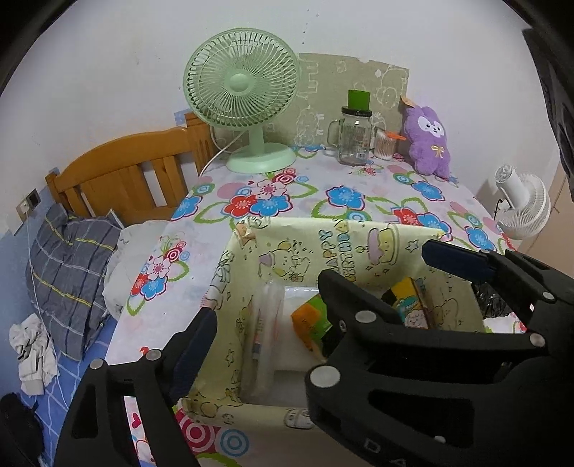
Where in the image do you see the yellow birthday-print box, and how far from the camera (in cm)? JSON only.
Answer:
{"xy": [330, 244], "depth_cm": 19.1}

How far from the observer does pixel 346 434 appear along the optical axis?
0.131 ft

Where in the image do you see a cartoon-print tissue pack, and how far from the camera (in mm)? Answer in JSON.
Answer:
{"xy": [410, 305], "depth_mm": 168}

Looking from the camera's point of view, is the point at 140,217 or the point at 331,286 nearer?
the point at 331,286

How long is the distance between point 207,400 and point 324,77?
657 millimetres

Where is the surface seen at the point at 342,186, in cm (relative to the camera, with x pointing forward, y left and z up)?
(41.3, -10.4, 12.8)

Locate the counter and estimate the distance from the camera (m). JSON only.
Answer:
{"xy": [344, 201], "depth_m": 0.377}

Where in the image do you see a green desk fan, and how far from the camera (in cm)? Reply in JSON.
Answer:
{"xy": [242, 89], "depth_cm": 29.7}

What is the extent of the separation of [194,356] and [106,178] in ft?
2.899

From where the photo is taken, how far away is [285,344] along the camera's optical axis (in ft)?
0.586

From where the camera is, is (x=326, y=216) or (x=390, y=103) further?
(x=390, y=103)

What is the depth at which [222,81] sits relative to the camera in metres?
0.282

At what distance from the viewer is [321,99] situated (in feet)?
1.620

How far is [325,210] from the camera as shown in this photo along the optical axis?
0.358 metres

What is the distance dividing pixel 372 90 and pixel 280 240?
22.06 inches

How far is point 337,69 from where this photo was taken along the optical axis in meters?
0.425

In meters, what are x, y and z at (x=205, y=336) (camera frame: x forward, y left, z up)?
(0.092, 0.039, -0.039)

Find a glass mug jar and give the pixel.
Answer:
(353,134)

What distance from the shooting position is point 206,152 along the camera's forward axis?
560 mm

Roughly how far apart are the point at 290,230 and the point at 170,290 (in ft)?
0.590

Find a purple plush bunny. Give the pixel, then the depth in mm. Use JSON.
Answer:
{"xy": [428, 138], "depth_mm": 436}

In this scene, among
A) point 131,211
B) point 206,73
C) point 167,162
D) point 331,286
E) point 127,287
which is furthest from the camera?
point 131,211

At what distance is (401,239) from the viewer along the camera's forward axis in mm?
181
